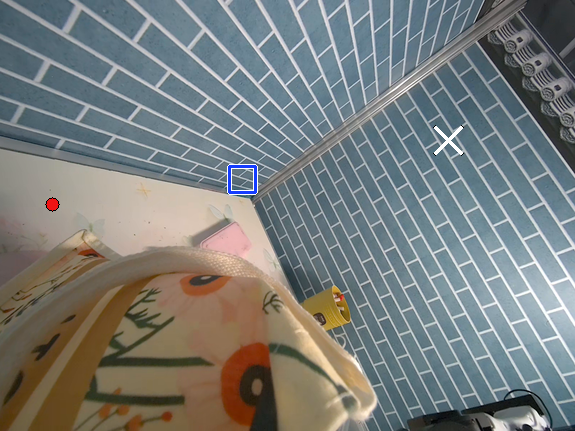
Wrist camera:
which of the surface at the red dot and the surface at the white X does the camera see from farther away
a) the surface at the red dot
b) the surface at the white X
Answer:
b
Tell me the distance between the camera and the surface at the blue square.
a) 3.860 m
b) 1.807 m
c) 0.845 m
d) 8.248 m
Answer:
c
